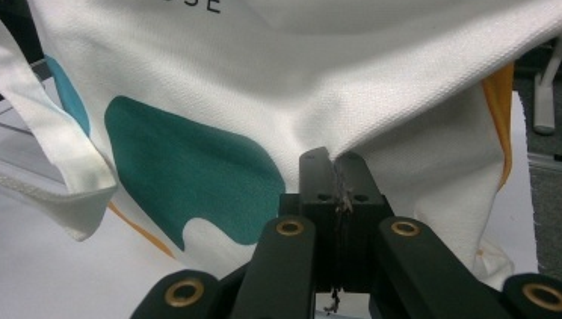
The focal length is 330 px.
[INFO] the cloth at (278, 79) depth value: 136 mm
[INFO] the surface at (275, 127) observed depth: 142 mm
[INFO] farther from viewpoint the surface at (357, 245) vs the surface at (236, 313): the surface at (357, 245)
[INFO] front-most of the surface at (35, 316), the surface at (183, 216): the surface at (183, 216)
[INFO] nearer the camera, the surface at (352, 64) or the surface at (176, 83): the surface at (352, 64)
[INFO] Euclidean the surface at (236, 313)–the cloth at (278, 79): 102 mm
